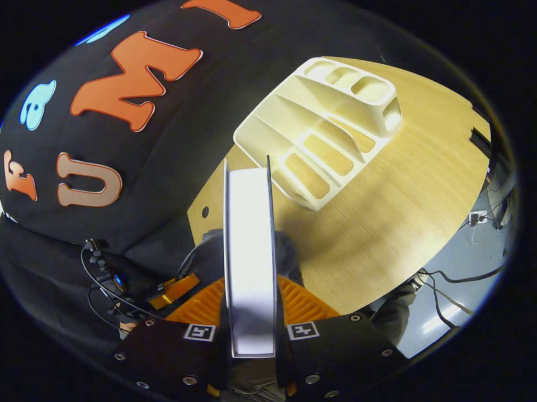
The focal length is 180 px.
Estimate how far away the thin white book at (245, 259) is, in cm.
10.7
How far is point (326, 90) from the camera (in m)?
0.284
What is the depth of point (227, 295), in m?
0.098
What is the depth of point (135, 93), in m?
0.345
